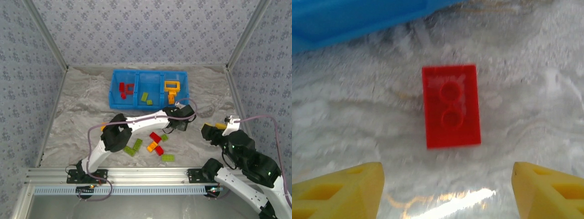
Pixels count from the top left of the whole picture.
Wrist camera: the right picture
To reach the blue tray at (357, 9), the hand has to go left.
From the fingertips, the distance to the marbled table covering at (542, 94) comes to nine centimetres.
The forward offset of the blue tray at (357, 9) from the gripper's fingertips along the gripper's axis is three centimetres.
